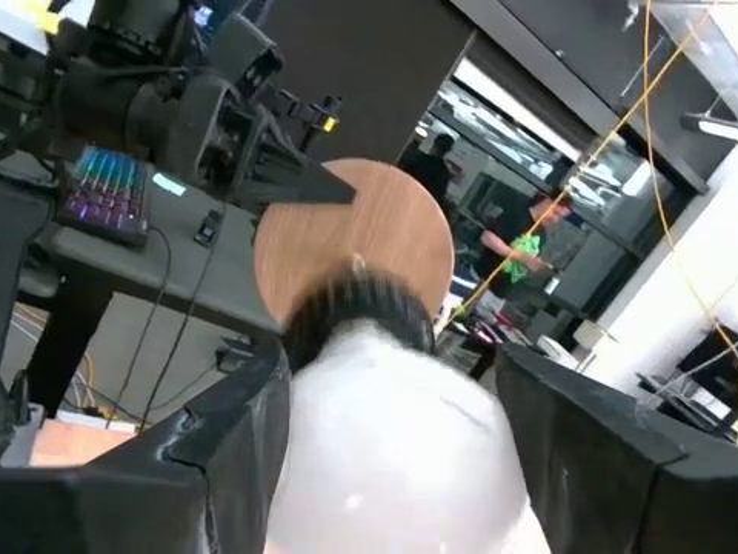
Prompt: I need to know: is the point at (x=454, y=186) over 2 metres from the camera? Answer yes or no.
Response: yes

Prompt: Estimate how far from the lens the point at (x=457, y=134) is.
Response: roughly 3.59 metres

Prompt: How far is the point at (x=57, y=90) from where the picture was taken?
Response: roughly 0.31 metres

